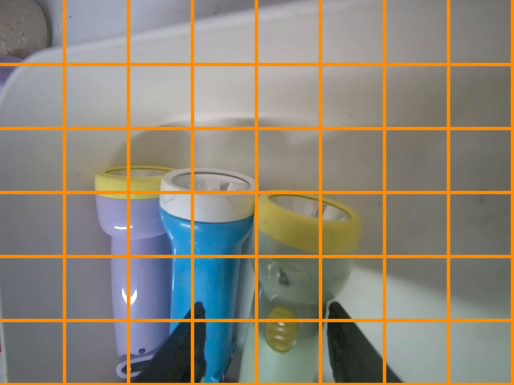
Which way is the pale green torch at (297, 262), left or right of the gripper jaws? I'd say right.
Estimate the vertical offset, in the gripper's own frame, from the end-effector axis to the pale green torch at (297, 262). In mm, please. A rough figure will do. Nudge it 29 mm up.
